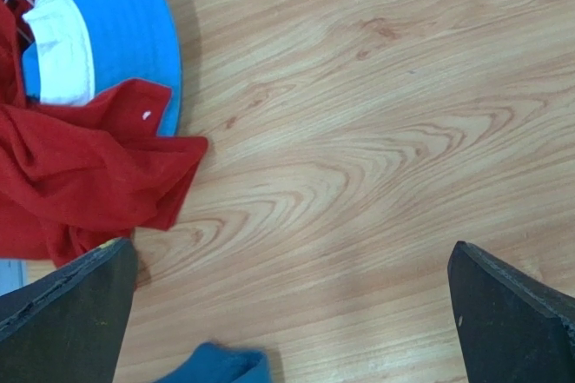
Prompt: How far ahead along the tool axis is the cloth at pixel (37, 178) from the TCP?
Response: ~132 mm

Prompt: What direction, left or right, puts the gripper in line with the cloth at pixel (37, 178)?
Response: left

